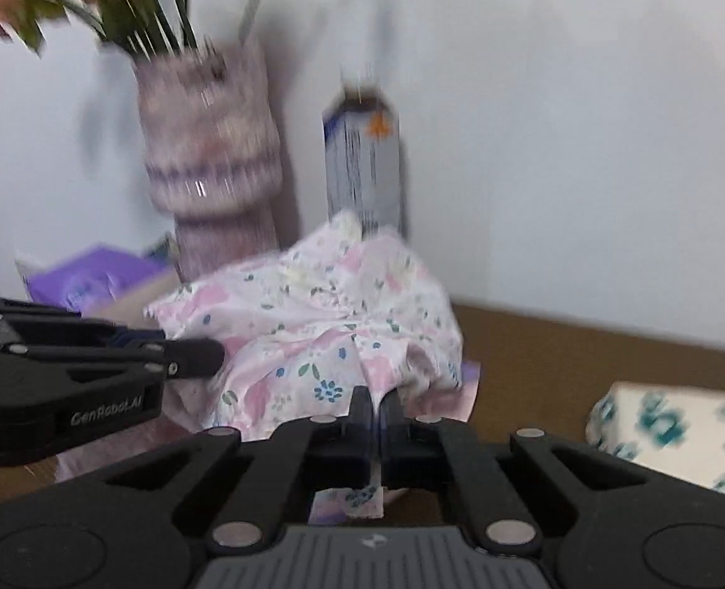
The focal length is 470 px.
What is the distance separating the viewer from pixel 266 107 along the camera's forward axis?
0.385 metres

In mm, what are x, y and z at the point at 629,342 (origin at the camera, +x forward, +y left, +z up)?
(322, -208, -39)

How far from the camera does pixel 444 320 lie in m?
0.308

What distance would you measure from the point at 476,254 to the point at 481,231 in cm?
2.4

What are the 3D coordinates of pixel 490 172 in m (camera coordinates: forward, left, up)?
(0.380, -0.109, 0.104)

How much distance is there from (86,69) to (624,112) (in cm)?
68.0

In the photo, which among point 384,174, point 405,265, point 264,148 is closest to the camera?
point 405,265

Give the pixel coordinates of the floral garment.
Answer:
[315, 325]

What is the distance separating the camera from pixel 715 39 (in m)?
0.240

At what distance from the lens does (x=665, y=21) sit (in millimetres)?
254

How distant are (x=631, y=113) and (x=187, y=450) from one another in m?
0.371

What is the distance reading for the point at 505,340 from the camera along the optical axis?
0.336 metres

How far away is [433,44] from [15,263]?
44.98 inches

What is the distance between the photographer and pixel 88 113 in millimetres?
577

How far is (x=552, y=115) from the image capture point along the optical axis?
13.14 inches

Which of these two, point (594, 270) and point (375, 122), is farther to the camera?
point (594, 270)

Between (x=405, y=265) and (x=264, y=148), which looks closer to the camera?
(x=405, y=265)

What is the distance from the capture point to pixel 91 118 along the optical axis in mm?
579
